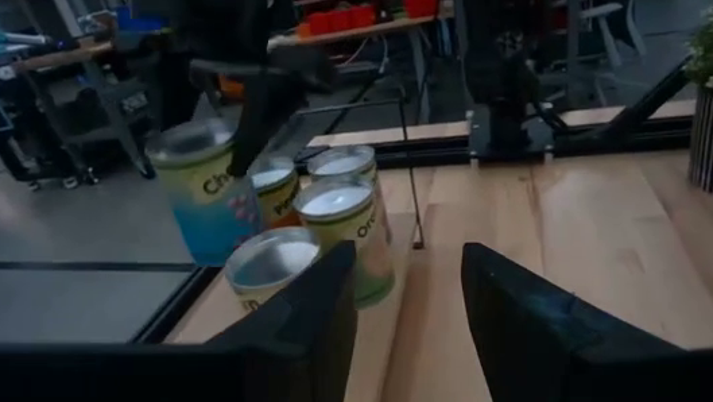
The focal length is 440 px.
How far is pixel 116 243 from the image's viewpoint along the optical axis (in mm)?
2671

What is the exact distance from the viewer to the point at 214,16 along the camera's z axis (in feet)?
0.998

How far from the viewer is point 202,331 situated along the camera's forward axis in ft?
1.506

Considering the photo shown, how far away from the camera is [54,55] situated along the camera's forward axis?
3.201 metres

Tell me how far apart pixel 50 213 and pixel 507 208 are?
12.134ft

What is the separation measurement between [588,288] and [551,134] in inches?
12.57

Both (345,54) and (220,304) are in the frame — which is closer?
(220,304)

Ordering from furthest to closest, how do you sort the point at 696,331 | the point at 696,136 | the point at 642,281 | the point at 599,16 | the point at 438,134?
the point at 599,16 > the point at 438,134 > the point at 696,136 > the point at 642,281 > the point at 696,331

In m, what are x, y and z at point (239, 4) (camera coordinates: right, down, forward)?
(-0.083, -0.139, 0.309)

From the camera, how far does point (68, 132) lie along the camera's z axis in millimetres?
3500

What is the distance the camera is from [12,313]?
89.12 inches

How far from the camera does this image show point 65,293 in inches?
91.40

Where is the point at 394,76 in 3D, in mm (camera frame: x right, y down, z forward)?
(296, -970, 3362)

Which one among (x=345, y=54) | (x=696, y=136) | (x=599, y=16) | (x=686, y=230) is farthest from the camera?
(x=345, y=54)

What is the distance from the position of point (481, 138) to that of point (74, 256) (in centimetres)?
273.9

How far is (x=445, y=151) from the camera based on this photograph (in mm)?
701

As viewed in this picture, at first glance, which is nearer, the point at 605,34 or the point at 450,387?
the point at 450,387

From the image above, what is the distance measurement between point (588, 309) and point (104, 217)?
11.349ft

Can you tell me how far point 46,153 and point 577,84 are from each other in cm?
399.3

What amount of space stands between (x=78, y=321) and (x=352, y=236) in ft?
7.234

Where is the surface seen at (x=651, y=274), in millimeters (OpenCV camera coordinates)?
(280, 70, 398)

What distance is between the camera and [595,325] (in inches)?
2.50

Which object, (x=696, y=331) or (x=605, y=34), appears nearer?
(x=696, y=331)
